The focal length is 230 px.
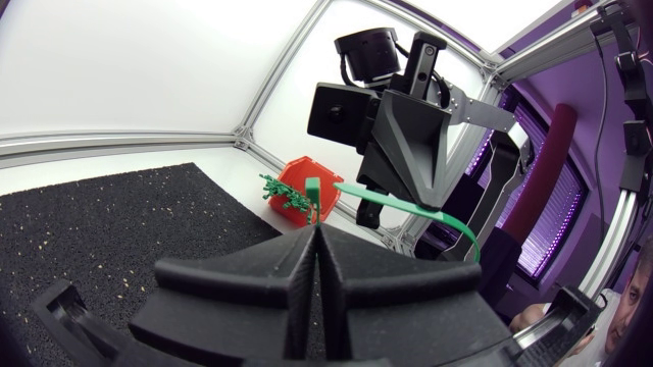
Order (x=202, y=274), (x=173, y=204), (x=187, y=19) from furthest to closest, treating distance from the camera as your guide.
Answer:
(x=187, y=19) → (x=173, y=204) → (x=202, y=274)

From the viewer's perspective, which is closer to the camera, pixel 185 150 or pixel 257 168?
pixel 185 150

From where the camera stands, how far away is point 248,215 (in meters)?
0.449

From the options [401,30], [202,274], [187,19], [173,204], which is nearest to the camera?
[202,274]

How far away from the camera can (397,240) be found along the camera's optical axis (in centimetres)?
73.7

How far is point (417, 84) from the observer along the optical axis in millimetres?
182

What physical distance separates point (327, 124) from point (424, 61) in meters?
0.109

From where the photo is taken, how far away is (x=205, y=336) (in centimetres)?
3.0

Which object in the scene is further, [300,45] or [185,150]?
[300,45]

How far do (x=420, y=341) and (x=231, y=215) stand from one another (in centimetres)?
42.9

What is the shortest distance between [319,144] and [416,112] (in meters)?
0.673

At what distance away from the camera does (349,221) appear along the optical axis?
2.571 feet

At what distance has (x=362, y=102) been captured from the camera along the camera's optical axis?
199mm

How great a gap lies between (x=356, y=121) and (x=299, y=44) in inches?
28.65

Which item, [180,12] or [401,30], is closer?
[180,12]

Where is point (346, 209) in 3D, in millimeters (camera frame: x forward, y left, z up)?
(806, -105, -153)

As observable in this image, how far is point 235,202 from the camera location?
0.464 meters

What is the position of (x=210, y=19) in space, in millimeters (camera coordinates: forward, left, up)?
(427, 252, 349)

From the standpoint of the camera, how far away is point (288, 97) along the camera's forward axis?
0.838m

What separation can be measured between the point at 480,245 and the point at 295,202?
0.378 metres

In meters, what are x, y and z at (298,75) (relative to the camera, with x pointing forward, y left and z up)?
(0.821, 0.069, 0.340)

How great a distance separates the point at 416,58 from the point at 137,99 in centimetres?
51.9

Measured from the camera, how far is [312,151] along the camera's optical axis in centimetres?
84.1
